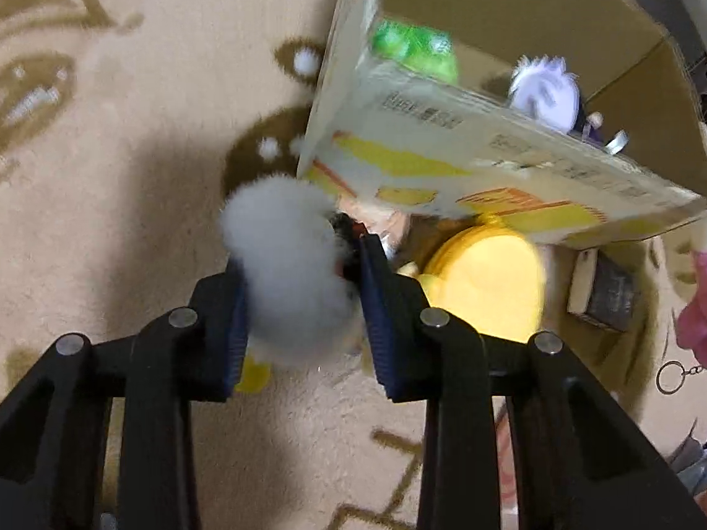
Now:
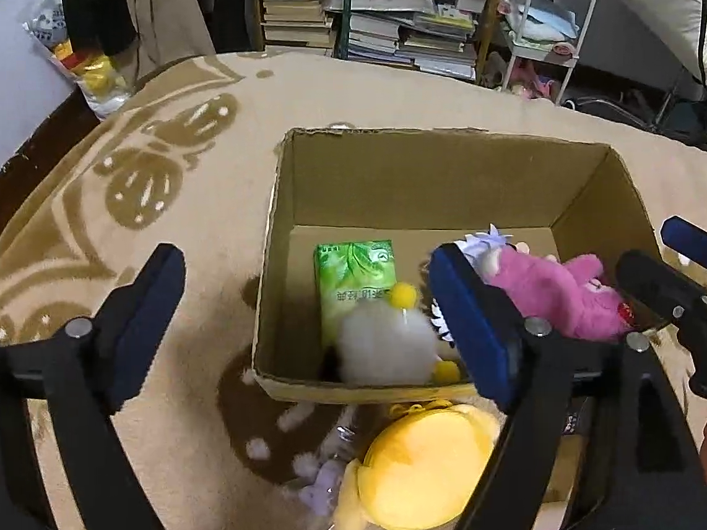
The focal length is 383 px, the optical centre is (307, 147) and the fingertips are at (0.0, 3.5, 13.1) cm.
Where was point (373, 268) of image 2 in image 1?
[434, 56]
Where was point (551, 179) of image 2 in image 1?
[610, 42]
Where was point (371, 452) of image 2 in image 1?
[435, 262]
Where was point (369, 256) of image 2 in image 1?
[431, 43]
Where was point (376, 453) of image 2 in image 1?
[437, 262]
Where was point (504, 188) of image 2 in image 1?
[567, 32]
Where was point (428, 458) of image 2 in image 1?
[492, 282]
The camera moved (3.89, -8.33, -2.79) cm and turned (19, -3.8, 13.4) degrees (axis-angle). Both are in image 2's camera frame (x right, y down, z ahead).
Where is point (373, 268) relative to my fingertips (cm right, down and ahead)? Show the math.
Same point in image 1: (434, 56)
Lens distortion: too large to triangulate
Depth by eye ~ 24.0 cm
Right of the camera ~ 4.3 cm
Down from the camera ~ 8.0 cm
Offset = (right, down, depth) - fingertips = (4.3, 8.0, 24.0) - (0.0, 3.5, 13.1) = (4.3, 4.5, 10.9) cm
Between the fingers? no
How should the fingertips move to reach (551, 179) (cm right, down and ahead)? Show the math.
Same point in image 1: (610, 42)
Lens distortion: too large to triangulate
Depth by eye ~ 24.6 cm
Right of the camera ~ 18.4 cm
Down from the camera ~ 2.4 cm
Offset = (right, down, depth) - fingertips = (18.4, 2.4, 24.6) - (0.0, 3.5, 13.1) = (18.4, -1.1, 11.5) cm
Between the fingers? no
